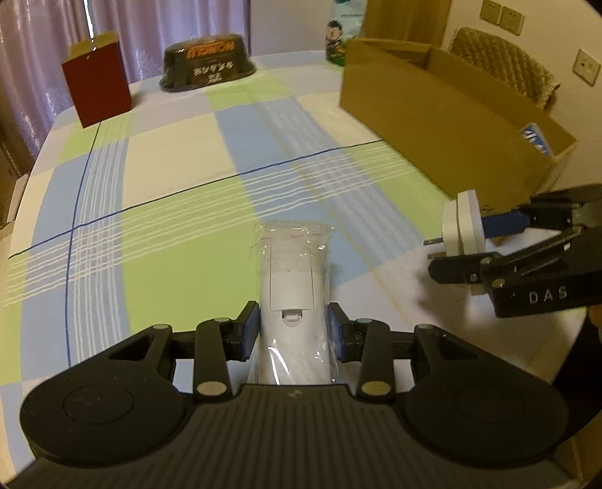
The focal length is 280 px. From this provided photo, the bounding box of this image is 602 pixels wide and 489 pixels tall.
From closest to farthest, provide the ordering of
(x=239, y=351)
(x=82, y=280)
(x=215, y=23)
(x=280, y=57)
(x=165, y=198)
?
1. (x=239, y=351)
2. (x=82, y=280)
3. (x=165, y=198)
4. (x=280, y=57)
5. (x=215, y=23)

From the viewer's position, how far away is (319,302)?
5.99 inches

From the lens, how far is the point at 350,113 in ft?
1.389

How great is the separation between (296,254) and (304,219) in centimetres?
11.6

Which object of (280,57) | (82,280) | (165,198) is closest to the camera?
(82,280)

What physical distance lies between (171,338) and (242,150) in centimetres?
30.1

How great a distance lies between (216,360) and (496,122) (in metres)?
0.301

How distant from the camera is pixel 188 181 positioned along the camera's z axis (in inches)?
12.21

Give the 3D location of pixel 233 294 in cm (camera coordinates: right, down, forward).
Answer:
(-5.1, 4.5, 22.7)

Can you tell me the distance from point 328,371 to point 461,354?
0.250 feet

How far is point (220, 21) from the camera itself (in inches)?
42.57

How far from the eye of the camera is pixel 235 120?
0.396 metres

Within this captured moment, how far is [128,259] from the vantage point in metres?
0.241

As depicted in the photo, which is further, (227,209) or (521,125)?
(521,125)

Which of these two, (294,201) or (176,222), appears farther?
(294,201)

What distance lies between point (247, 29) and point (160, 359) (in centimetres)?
159.0

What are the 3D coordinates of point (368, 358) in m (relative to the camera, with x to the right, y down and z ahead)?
(0.022, 0.035, 0.076)

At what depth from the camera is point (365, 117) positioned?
0.395 meters

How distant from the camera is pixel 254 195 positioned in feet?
0.981

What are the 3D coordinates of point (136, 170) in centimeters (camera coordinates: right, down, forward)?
(-20.8, -9.2, 32.1)

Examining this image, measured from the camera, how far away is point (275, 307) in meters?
0.150

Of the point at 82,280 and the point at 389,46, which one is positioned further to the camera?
the point at 389,46

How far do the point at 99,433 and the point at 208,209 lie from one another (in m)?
0.263
